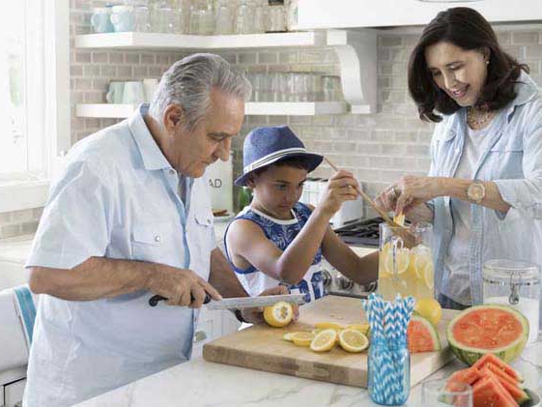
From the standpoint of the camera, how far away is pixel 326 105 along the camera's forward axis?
4628 mm

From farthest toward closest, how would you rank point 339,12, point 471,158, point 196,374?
point 339,12, point 471,158, point 196,374

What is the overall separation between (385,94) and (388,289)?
2446 millimetres

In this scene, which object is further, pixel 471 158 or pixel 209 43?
pixel 209 43

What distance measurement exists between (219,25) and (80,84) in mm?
792

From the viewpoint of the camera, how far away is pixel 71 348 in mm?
2367

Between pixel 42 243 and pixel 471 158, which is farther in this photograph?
pixel 471 158

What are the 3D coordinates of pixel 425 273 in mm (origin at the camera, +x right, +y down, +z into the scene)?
(405, 182, 2456)

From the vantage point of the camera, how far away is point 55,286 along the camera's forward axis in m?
2.17

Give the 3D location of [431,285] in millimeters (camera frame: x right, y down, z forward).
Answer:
(425, 218, 2483)

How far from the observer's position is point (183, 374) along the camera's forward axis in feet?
7.05

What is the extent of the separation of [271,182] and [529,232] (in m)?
0.85

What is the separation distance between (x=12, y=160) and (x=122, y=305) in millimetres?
2420

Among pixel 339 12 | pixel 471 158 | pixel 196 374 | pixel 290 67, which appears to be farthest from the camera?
pixel 290 67

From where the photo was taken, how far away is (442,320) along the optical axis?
2.53 m

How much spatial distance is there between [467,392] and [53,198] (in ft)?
3.57

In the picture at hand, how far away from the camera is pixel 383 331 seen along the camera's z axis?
1936mm

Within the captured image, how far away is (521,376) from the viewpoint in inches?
80.8

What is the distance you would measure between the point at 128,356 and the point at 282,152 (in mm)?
805

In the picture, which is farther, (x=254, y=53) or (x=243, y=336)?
(x=254, y=53)

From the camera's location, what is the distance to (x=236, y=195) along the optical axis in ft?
17.2

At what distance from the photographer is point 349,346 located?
7.17 feet

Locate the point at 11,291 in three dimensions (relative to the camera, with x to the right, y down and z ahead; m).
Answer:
(-0.96, 0.32, 3.46)
